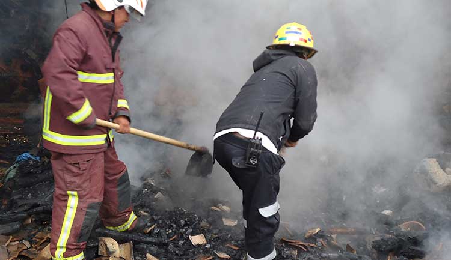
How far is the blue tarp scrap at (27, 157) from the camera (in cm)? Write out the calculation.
Edge pixels: (15, 160), (40, 158)
Actual size: about 33.0 cm
Size in the image = sqrt((40 - 15)^2 + (160 - 158)^2) = 25 px
Focal length: about 350 px
Depth = focal length * actual size / size in the image = 350 * 33.0 / 25 = 462.0 cm
